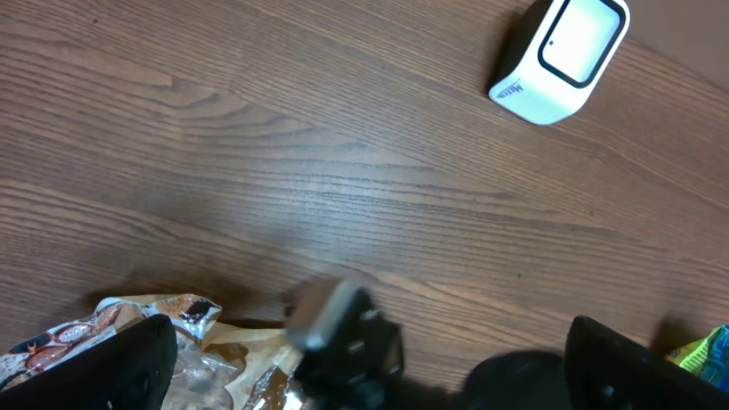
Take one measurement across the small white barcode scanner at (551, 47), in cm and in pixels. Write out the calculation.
Real size: about 10.4 cm
Edge pixels: (516, 27), (600, 75)
Size in pixels = sqrt((600 - 516)^2 + (75 - 27)^2) = 97 px
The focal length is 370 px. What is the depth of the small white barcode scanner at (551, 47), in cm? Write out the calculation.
Distance from the camera = focal length * real size / size in pixels = 370 * 10.4 / 97 = 39.7 cm
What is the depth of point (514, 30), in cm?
43.4
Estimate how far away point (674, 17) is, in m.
0.513
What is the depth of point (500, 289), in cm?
42.5
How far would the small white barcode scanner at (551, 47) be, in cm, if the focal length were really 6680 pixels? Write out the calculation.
Distance from the camera = focal length * real size / size in pixels = 6680 * 10.4 / 97 = 716.2 cm
